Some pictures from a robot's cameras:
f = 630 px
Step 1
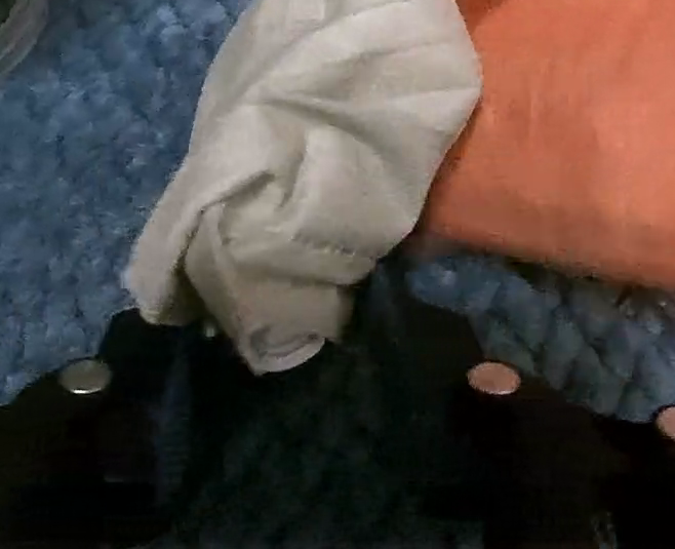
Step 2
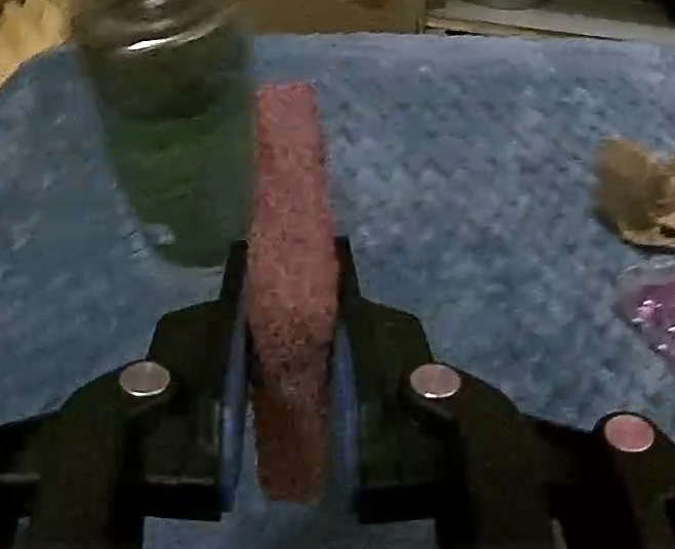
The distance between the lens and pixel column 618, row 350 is 23 centimetres.
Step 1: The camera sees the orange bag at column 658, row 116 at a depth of 10 centimetres.
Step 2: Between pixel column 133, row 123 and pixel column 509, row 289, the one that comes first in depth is pixel column 133, row 123.
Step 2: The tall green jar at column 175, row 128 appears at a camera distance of 18 centimetres.
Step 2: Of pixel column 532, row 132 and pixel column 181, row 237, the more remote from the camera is pixel column 532, row 132.
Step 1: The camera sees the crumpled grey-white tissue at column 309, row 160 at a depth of 9 centimetres.
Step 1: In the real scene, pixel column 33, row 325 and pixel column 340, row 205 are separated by 7 centimetres, point to point.
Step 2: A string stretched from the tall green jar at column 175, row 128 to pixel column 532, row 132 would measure 20 centimetres.
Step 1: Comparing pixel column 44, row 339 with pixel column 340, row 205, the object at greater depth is pixel column 44, row 339.
